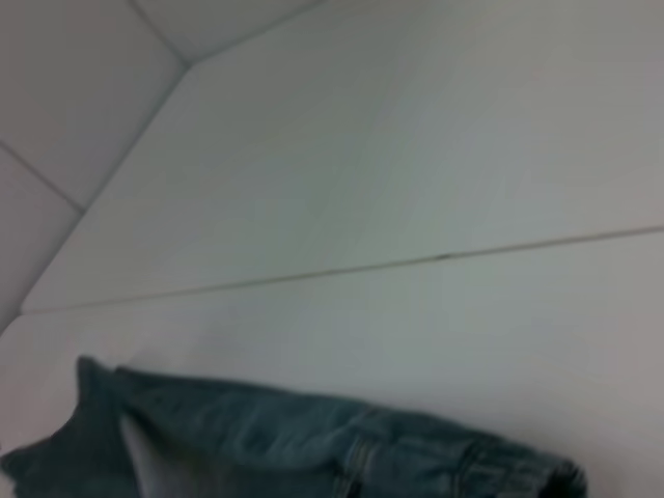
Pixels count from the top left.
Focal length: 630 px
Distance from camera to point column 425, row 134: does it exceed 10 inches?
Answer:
Yes.
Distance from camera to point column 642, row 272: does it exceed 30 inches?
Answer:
No.
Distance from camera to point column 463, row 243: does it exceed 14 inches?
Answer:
Yes.
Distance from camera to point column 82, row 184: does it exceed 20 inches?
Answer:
Yes.
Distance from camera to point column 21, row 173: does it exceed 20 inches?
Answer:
Yes.
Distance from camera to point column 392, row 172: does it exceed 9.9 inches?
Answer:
Yes.
